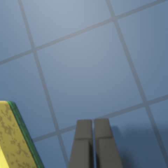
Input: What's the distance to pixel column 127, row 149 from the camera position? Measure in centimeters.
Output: 10.6 centimeters
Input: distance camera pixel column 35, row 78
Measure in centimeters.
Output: 12.2 centimeters
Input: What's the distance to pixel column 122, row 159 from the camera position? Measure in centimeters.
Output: 10.6 centimeters
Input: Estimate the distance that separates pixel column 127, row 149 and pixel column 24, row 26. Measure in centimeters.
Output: 11.0 centimeters
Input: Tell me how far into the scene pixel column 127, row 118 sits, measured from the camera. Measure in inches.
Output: 4.2 inches
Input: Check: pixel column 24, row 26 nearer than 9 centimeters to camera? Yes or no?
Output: No
